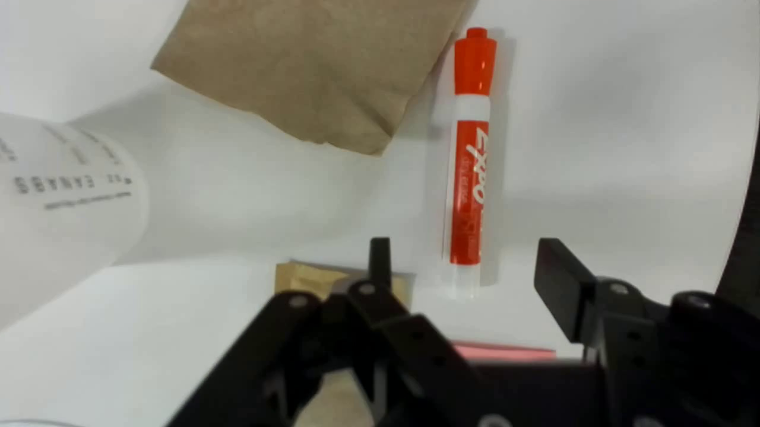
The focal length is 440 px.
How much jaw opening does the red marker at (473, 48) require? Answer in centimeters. 1.6cm
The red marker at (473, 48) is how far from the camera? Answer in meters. 0.182m
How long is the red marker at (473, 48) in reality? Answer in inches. 4.7in
